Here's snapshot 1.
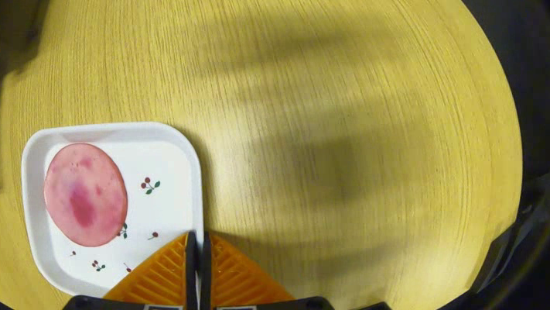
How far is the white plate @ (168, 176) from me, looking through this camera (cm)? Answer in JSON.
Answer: {"answer_cm": 14.0}
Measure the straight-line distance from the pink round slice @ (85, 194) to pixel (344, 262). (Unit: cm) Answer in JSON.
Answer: {"answer_cm": 17.7}
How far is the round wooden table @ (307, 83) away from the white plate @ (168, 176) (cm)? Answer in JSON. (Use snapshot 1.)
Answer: {"answer_cm": 10.8}
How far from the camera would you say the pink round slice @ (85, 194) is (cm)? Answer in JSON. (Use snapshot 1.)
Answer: {"answer_cm": 13.1}
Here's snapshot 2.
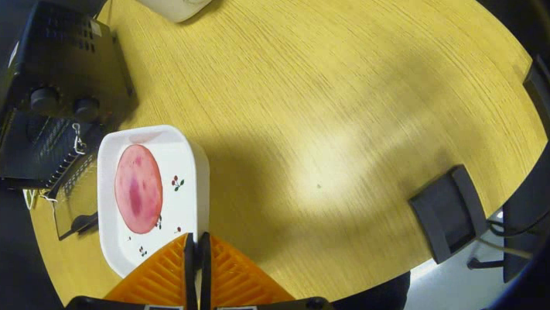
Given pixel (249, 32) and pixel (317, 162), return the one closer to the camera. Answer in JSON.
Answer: {"answer": "pixel (317, 162)"}
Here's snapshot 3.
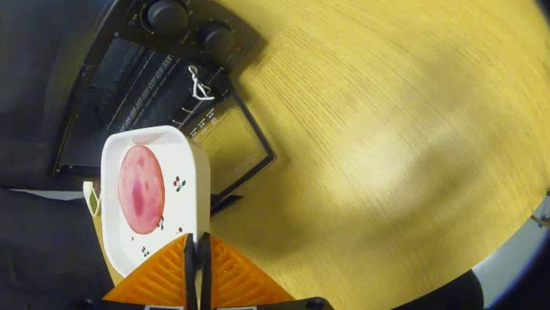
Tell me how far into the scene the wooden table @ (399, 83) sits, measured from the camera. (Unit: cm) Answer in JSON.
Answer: {"answer_cm": 20.3}
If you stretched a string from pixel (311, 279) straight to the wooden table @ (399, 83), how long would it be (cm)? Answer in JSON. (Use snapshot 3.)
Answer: {"answer_cm": 22.7}
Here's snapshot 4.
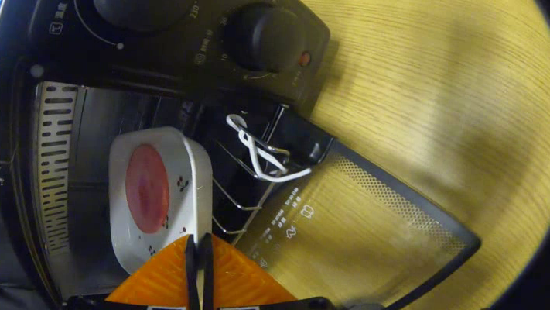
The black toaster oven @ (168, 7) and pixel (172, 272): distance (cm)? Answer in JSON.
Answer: {"answer_cm": 12.7}
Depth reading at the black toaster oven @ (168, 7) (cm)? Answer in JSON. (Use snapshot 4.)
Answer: {"answer_cm": 6.4}
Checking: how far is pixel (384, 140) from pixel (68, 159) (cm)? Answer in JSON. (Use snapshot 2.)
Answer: {"answer_cm": 45.6}
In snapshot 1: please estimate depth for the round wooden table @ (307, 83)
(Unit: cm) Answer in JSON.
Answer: {"answer_cm": 15.0}
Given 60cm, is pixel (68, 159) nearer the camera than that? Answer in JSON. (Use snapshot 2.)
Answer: {"answer": true}
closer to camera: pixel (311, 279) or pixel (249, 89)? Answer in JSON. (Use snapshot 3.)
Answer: {"answer": "pixel (311, 279)"}
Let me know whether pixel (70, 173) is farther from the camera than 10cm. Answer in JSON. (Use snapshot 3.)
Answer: {"answer": true}
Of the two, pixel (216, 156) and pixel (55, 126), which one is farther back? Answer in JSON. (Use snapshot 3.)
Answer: {"answer": "pixel (216, 156)"}
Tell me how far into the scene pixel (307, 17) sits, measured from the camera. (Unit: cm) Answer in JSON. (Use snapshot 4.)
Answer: {"answer_cm": 11.7}
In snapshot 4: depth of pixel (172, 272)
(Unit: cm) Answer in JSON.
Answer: {"answer_cm": 9.8}
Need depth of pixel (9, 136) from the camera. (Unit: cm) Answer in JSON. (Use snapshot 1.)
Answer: {"answer_cm": 13.5}
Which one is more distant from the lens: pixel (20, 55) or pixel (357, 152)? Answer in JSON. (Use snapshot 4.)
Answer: {"answer": "pixel (357, 152)"}
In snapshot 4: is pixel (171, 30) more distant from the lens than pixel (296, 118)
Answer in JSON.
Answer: {"answer": false}
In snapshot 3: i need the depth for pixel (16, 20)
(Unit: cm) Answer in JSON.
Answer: {"answer_cm": 25.1}
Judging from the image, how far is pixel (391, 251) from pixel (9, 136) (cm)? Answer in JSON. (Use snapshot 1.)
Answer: {"answer_cm": 34.3}
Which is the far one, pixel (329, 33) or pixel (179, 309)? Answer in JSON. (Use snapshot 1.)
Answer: {"answer": "pixel (329, 33)"}
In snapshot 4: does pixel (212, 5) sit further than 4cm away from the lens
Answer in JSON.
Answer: {"answer": true}
